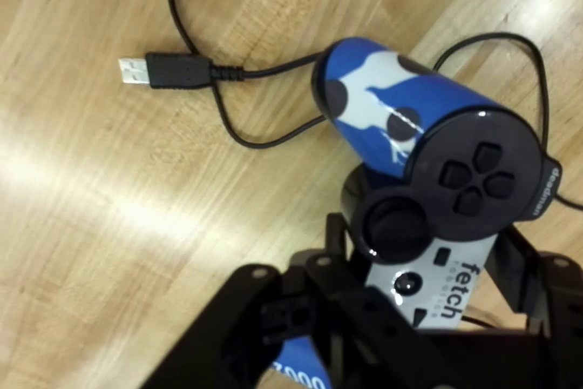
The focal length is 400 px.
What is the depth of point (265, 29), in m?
0.196
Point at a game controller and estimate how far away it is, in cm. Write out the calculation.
Location: (456, 176)
Endpoints: (352, 239), (467, 88)
Apparent span = √((467 - 352)² + (239 - 88)²) = 190 px
Physical span ≈ 6.2 cm
Distance from the camera = focal length × physical span / apparent span = 400 × 6.2 / 190 = 13.1 cm
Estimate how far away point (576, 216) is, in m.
0.253
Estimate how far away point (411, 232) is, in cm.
12.7
